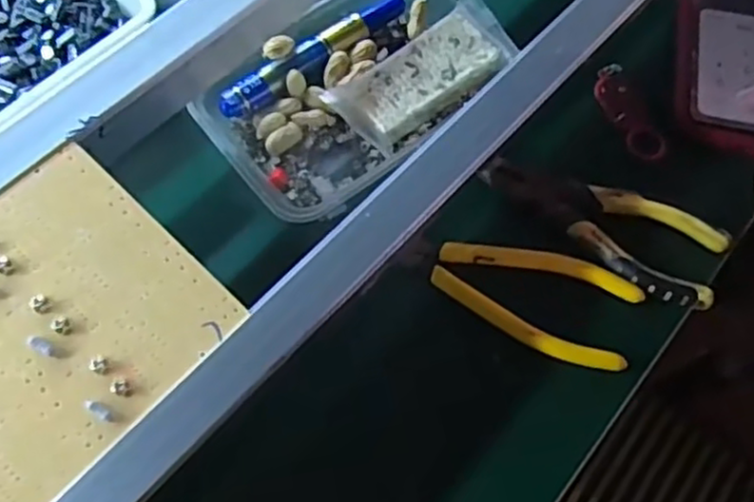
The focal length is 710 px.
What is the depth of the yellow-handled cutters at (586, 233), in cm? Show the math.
Edges: (477, 176), (714, 294)
Real size: about 14.4 cm
Size in the image = sqrt((714 - 477)^2 + (294 - 176)^2) = 265 px
Depth = focal length * real size / size in the image = 710 * 14.4 / 265 = 38.6 cm
